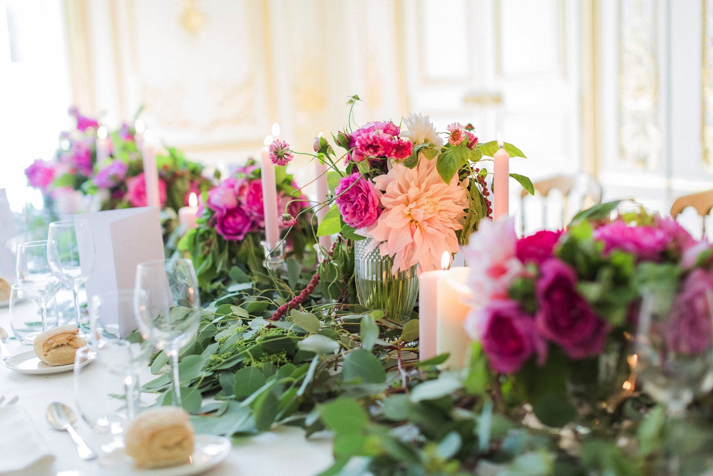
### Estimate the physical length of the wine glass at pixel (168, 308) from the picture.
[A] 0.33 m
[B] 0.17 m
[B]

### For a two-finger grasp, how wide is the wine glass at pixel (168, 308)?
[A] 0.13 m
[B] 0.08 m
[B]

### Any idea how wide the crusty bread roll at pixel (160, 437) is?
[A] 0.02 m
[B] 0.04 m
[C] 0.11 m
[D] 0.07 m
[D]

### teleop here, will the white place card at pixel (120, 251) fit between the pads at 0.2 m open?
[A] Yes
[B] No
[A]

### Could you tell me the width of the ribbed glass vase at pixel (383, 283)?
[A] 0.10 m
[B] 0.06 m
[A]

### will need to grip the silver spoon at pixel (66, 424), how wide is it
0.03 m

